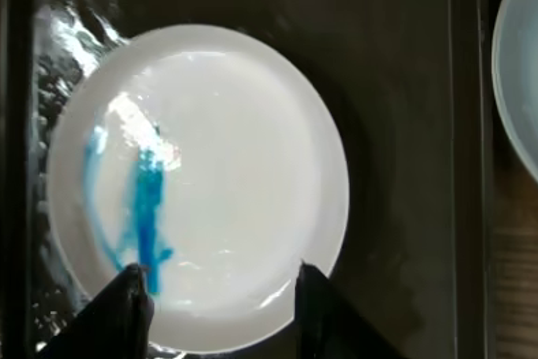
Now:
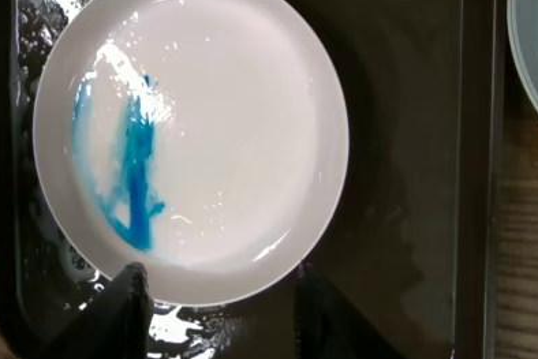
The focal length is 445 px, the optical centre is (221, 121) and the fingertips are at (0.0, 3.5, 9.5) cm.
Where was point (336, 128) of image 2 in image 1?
[337, 179]
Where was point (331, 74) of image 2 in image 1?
[331, 128]
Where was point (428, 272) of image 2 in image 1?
[427, 319]
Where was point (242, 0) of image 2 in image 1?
[247, 58]
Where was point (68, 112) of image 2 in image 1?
[82, 159]
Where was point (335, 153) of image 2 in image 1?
[336, 203]
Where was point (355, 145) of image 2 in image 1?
[356, 195]
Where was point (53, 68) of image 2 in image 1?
[69, 117]
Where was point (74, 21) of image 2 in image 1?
[90, 74]
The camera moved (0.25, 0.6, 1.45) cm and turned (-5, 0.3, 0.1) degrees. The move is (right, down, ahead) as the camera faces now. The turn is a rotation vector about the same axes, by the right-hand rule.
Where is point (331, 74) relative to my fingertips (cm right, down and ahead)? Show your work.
Match in image 1: (331, 128)
Lens distortion: small
Corrected for the turn = (331, 128) rotated by (5, -0.3, -0.1) degrees = (329, 89)
Disparity in y = 89 − 74 = 15 px
Pixels from centre = 89 − 121 = -32 px
Depth = (focal length × move down − pixels from centre × move ahead) / disparity = (445 × 0.6 − (-32) × 1.45) / 15 = (267 − (-46.4)) / 15 = 313.4 / 15 = 20.9 cm
Right of the camera = (x − centre x) × depth / focal length = (331 − 221) × 20.9 / 445 = 5.2 cm
Down from the camera = (y − centre y) × depth / focal length = (74 − 121) × 20.9 / 445 = -2.2 cm
From the fingertips = (right, down, depth) − fingertips = (5.2, -2.2, 20.9) − (0.0, 3.5, 9.5) = (5.2, -5.7, 11.4) cm
Is that point where the fingertips would close? no
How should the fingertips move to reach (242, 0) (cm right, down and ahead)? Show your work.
Match in image 1: (247, 58)
Lens distortion: small
Corrected for the turn = (247, 58) rotated by (5, -0.3, -0.1) degrees = (245, 18)
Disparity in y = 18 − 0 = 18 px
Pixels from centre = 18 − 121 = -103 px
Depth = (focal length × move down − pixels from centre × move ahead) / disparity = (445 × 0.6 − (-103) × 1.45) / 18 = (267 − (-149.35)) / 18 = 416.35 / 18 = 23.1 cm
Right of the camera = (x − centre x) × depth / focal length = (242 − 221) × 23.1 / 445 = 1.1 cm
Down from the camera = (y − centre y) × depth / focal length = (0 − 121) × 23.1 / 445 = -6.3 cm
From the fingertips = (right, down, depth) − fingertips = (1.1, -6.3, 23.1) − (0.0, 3.5, 9.5) = (1.1, -9.8, 13.6) cm
Is that point where the fingertips would close? no
